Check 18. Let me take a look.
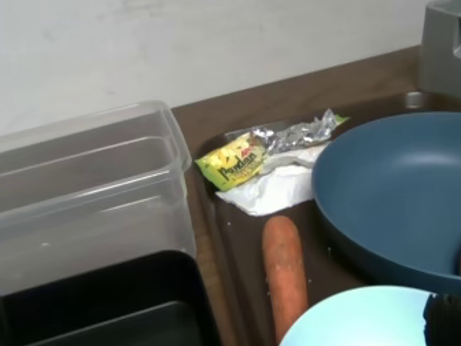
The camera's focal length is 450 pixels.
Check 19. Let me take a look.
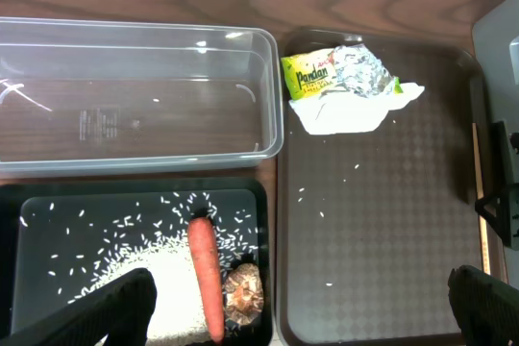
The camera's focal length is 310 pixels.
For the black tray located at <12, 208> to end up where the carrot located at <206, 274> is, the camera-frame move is 19.8 centimeters to the right, 7.1 centimeters down and 0.8 centimeters forward.
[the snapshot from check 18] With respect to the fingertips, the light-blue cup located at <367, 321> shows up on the right side of the frame.
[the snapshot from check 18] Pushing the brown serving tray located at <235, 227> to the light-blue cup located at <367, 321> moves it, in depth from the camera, closer
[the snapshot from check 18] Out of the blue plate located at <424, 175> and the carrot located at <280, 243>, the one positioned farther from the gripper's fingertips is the blue plate.
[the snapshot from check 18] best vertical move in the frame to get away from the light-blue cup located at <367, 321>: up
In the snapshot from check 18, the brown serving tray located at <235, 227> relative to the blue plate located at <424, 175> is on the left.
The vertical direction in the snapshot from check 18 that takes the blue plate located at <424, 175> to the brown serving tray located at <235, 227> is down.
